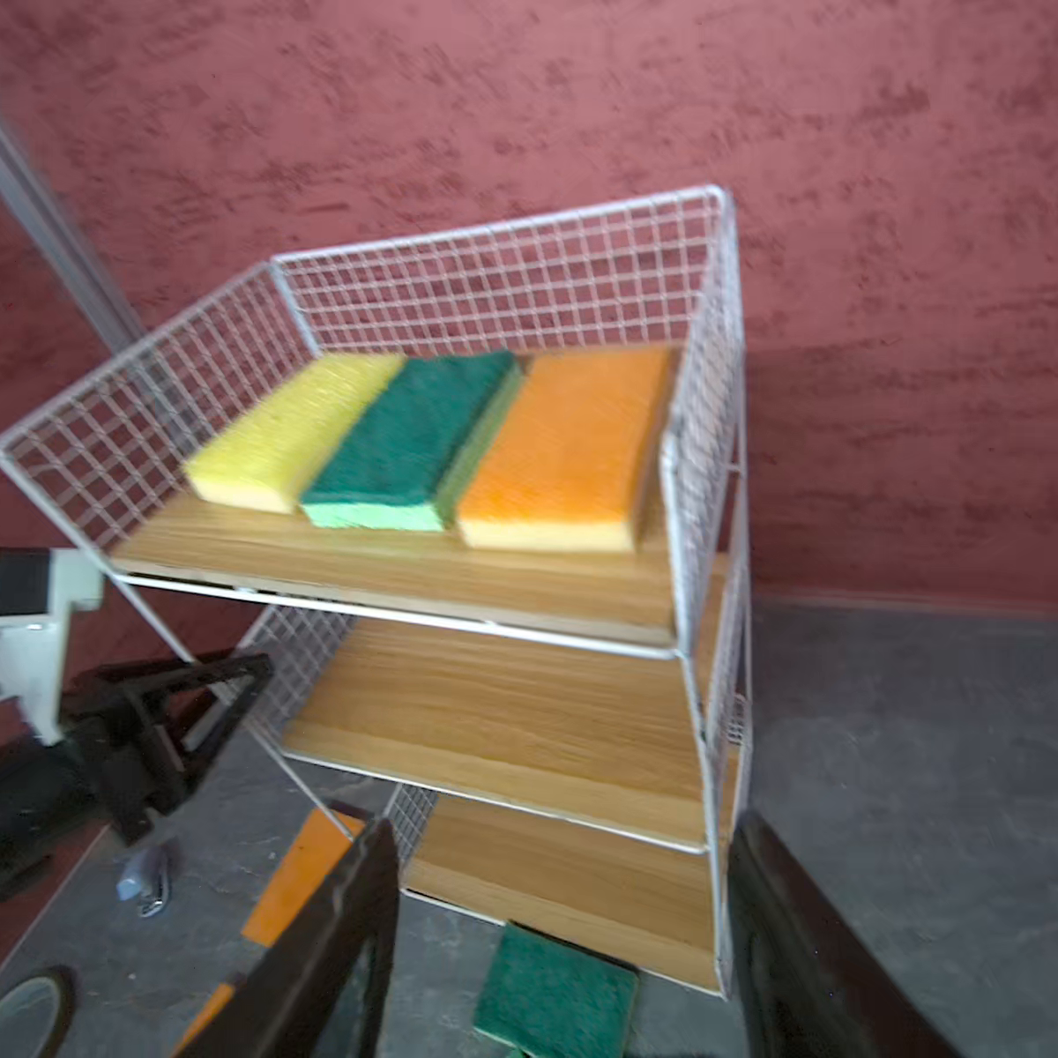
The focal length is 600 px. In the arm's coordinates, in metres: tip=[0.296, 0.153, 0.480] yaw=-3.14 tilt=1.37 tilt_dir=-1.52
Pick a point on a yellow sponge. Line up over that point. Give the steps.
Yellow sponge: pixel (261, 460)
Where the gripper would land: below the image
Gap right in the image ~ -0.154 m
Gap up in the image ~ 0.205 m
Image right, in the arm's axes = (cos(yaw), sin(yaw)) = (cos(-3.14), sin(-3.14)) = (-1.000, -0.002)
Image up, in the arm's axes = (-sin(yaw), cos(yaw)) = (0.002, -1.000)
Move = gap right * image right + gap up * image up = -0.154 * (-1.000, -0.002) + 0.205 * (0.002, -1.000) = (0.154, -0.205) m
New position = tip + move = (0.296, 0.153) + (0.154, -0.205) = (0.450, -0.052) m
Distance to move = sqrt(0.154**2 + (-0.205)**2) = 0.256 m
Lined up before moving (within 0.02 m)? 0.256 >= 0.02, so no
